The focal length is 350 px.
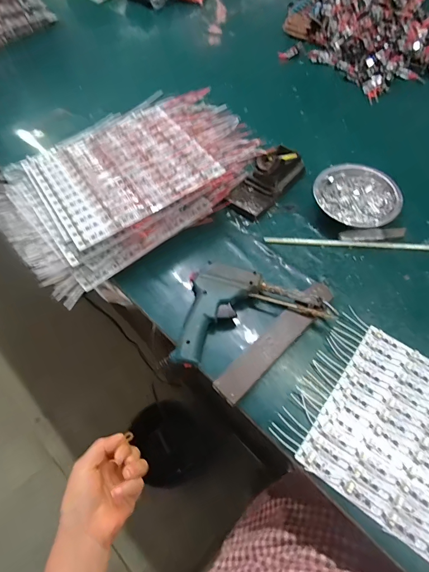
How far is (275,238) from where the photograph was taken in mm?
539

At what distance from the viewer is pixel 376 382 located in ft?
1.390

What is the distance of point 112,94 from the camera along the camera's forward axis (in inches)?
34.55

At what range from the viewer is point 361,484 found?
1.212 ft

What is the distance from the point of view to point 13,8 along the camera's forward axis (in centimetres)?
85.8

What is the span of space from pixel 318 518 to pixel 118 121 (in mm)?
652

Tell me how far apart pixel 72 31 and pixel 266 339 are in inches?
40.91

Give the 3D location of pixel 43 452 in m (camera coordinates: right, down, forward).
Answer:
(-0.495, 0.482, 1.009)

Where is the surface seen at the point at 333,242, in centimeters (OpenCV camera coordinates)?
(18.1, -6.7, 53.0)

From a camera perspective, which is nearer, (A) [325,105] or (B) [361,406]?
(B) [361,406]

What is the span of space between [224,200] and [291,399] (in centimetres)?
32.8

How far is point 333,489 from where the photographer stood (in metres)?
0.369

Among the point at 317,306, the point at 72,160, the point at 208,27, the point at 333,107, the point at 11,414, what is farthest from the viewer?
the point at 11,414

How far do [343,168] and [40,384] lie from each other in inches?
44.61

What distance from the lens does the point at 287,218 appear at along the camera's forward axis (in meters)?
0.568

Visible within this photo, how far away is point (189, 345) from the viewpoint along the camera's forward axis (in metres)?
0.428

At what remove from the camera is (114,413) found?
3.819ft

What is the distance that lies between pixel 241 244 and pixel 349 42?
0.598 metres

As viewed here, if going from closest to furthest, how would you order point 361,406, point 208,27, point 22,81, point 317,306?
point 361,406, point 317,306, point 22,81, point 208,27

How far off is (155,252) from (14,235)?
19.9 cm

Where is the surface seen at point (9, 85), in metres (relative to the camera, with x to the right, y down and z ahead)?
(-0.492, -0.481, 0.836)

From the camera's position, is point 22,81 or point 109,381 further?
point 109,381

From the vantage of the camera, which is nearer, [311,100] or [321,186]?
[321,186]
